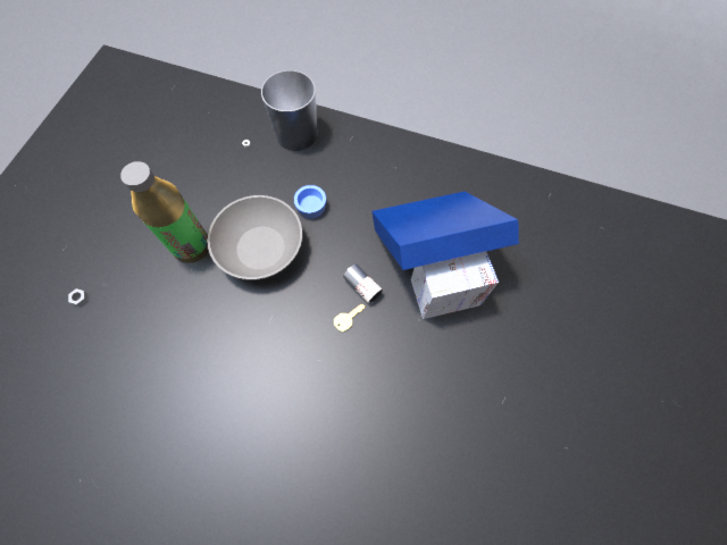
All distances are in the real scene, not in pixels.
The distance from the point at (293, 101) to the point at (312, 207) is 17.4 centimetres.
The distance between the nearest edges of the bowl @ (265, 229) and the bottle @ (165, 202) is 0.9 centimetres.
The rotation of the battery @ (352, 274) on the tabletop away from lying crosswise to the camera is 47°.
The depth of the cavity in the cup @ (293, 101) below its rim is 8.8 centimetres.
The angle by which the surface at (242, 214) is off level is 56°.
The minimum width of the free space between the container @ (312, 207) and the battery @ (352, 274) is 9.7 centimetres.
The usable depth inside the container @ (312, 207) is 1.7 centimetres.
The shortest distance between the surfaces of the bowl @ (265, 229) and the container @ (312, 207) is 1.8 centimetres.
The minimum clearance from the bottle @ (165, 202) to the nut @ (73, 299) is 12.0 centimetres.
